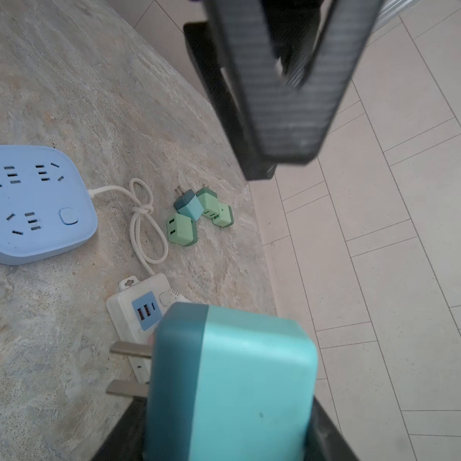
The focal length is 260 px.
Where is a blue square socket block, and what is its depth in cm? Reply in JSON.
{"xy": [24, 203], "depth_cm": 23.8}
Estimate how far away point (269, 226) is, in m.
0.72
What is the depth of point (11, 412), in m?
0.21
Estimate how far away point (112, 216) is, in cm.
35.3
